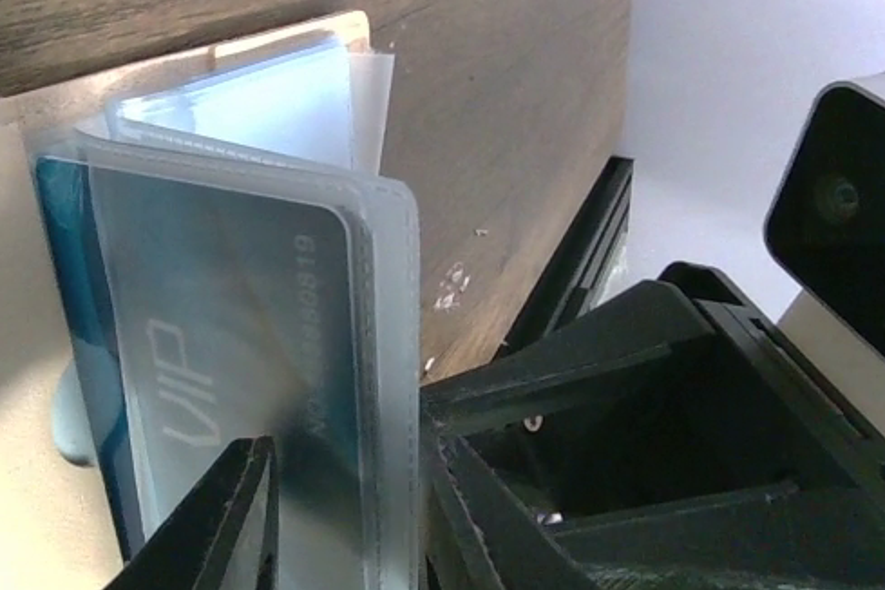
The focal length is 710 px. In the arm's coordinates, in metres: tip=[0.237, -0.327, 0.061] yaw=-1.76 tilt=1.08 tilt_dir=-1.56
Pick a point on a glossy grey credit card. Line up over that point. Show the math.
Glossy grey credit card: pixel (230, 281)
Where the gripper would land: (348, 478)
Error right in the picture ≈ -0.004 m
Error up in the picture ≈ 0.027 m
Picture right, in the arm's axes = (cos(yaw), sin(yaw)) = (cos(-1.76), sin(-1.76)) = (-0.188, -0.982)
Picture up, in the arm's axes = (-sin(yaw), cos(yaw)) = (0.982, -0.188)
Move = error right × picture right + error up × picture up = -0.004 × (-0.188, -0.982) + 0.027 × (0.982, -0.188) = (0.027, -0.001) m
New position = tip + move = (0.237, -0.327) + (0.027, -0.001) = (0.264, -0.328) m
Distance to move = √(0.027² + (-0.001)²) = 0.027 m
Lined up before moving (within 0.02 m)? 0.027 ≥ 0.02, so no
